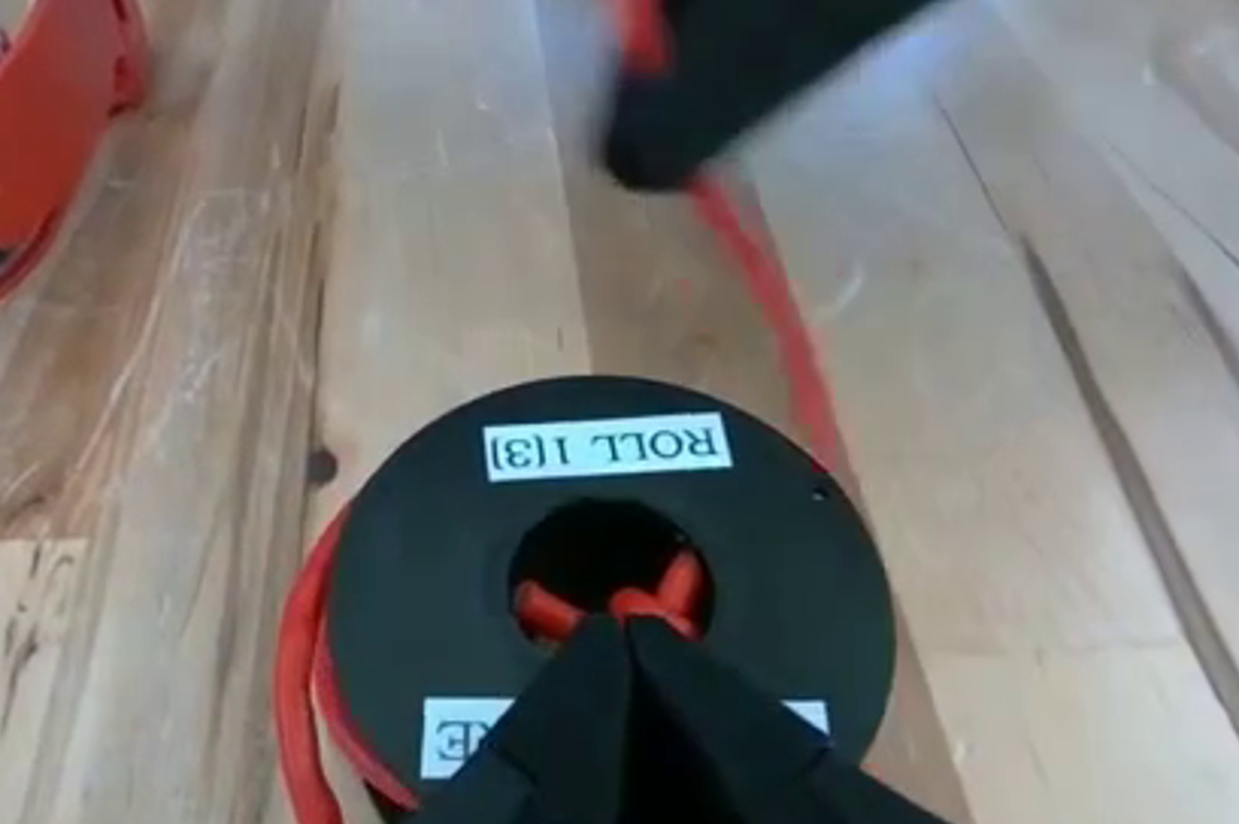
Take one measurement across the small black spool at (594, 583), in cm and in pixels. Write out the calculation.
True size ≈ 6.5 cm
Opposite edges: (328, 617), (872, 549)
Size in pixels = √((872 − 328)² + (617 − 549)²) = 548 px
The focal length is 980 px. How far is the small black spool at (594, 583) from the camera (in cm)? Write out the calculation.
Depth = focal length × true size ÷ size in pixels = 980 × 6.5 ÷ 548 = 11.6 cm
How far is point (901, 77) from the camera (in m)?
0.247
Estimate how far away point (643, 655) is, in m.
0.090
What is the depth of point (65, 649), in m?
0.151
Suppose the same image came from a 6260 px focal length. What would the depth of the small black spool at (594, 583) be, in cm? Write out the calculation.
Depth = focal length × true size ÷ size in pixels = 6260 × 6.5 ÷ 548 = 74.3 cm
